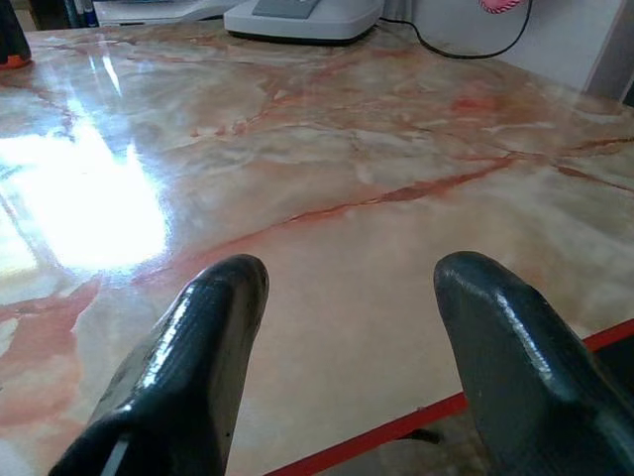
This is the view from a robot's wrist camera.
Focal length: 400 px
1. Depth order question: does the spot at <23, 235> come after the spot at <607, 286> going away from the camera?
yes
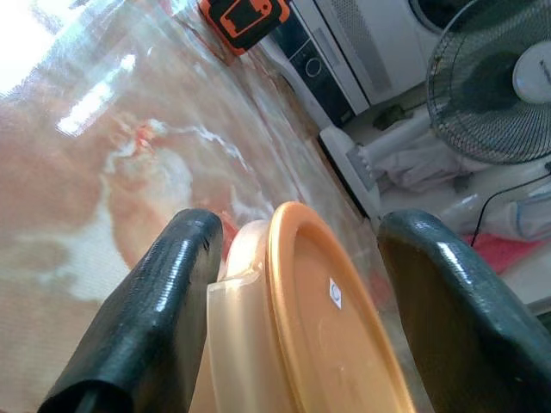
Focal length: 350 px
2. Depth order question: does the spot at <9, 167> come after the spot at <487, 289> going away from the camera?
yes
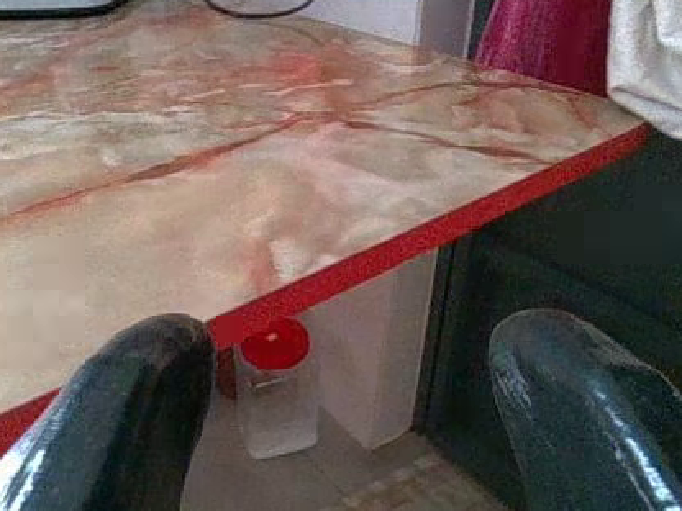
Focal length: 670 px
3. Depth order question: does the spot at <136, 290> come after the spot at <522, 143> going away from the camera?
no
